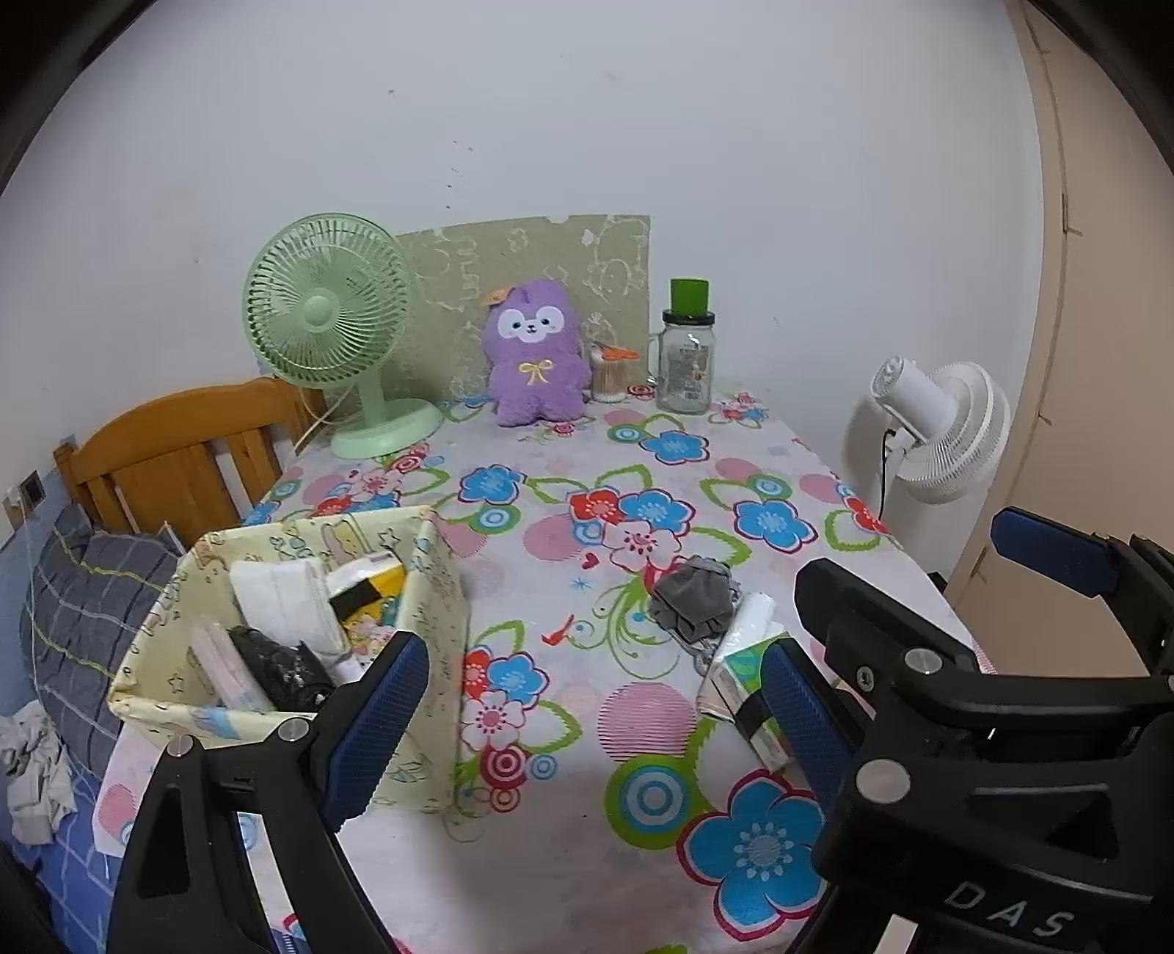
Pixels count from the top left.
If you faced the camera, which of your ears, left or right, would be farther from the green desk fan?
Left.
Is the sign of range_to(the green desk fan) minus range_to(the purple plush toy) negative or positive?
Negative.
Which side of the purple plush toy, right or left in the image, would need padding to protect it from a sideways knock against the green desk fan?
Left.
